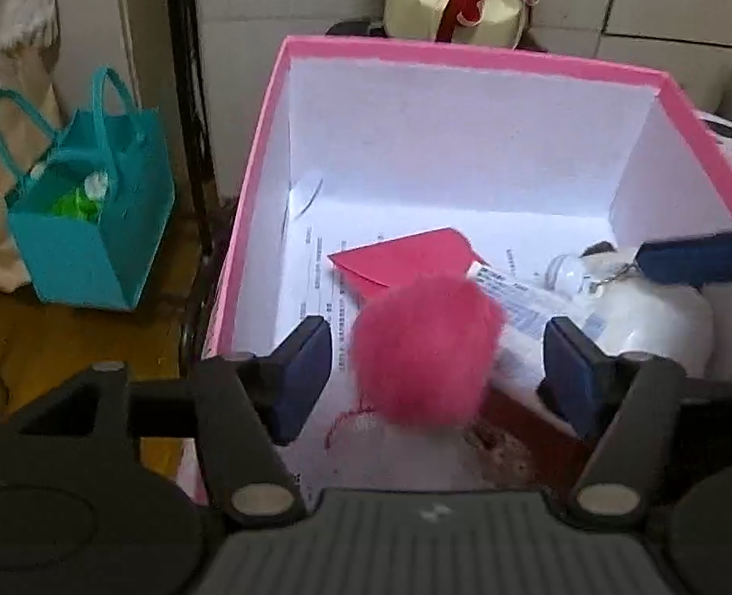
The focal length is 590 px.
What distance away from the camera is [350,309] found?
0.972ft

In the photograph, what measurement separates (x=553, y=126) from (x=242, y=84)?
772mm

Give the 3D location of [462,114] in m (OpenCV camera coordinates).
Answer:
(0.049, -0.094, 0.290)

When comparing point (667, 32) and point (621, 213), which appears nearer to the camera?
point (621, 213)

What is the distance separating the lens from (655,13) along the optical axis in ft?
2.886

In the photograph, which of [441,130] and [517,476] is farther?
[441,130]

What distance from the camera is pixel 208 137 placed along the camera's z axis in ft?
3.423

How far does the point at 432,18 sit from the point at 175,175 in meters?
0.677

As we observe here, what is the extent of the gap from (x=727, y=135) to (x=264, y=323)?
1.552 feet

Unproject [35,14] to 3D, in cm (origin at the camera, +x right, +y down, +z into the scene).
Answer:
(-60.2, -46.1, 83.5)

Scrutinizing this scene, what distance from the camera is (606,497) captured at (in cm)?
6.2

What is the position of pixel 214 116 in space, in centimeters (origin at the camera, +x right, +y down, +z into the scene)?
(-27.6, -31.2, 99.3)

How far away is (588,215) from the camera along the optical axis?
34.3 cm

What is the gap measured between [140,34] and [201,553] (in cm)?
114.7

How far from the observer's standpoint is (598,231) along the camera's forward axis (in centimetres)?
33.8

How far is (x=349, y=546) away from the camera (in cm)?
5.7

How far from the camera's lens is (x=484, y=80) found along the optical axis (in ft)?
0.899

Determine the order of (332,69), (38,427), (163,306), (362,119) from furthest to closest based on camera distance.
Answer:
(163,306) > (362,119) > (332,69) > (38,427)

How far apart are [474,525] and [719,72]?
1253 mm

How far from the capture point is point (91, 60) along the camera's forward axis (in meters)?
0.989

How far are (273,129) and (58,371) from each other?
0.949 metres

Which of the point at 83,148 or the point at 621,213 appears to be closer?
the point at 621,213

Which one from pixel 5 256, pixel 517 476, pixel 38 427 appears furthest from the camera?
pixel 5 256
